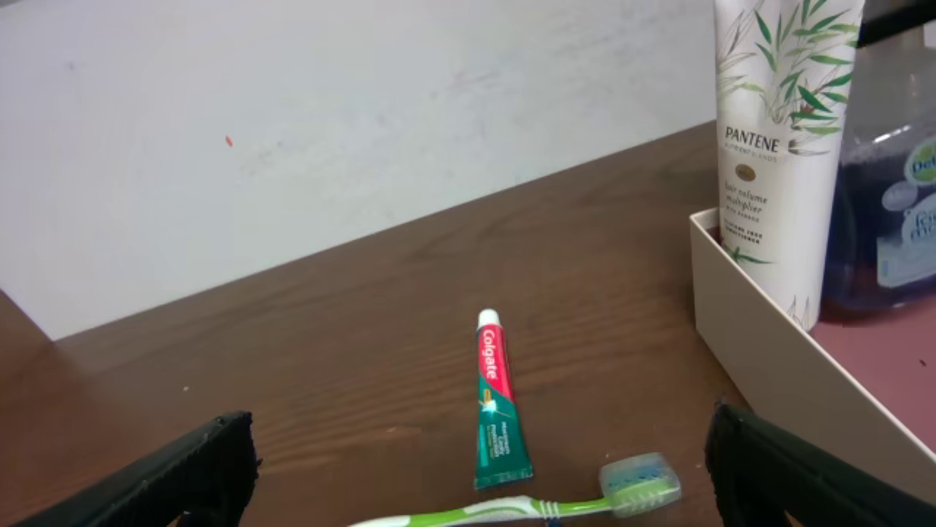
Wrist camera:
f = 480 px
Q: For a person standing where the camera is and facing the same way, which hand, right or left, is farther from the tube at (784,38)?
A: left
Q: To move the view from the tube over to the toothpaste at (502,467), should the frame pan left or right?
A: left
